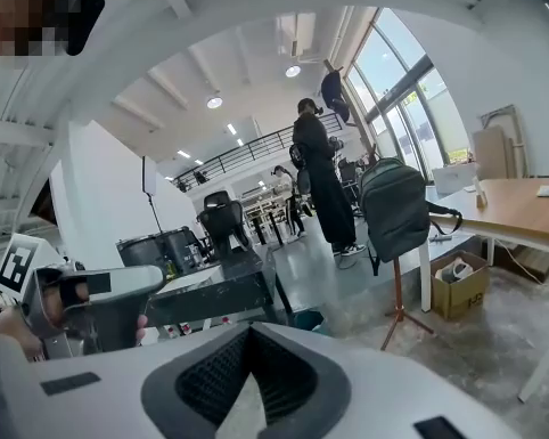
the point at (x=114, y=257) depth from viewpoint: 1.15 meters
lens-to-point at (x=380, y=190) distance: 0.64 meters
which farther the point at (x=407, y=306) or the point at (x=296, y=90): The point at (x=296, y=90)
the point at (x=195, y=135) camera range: 5.84 meters
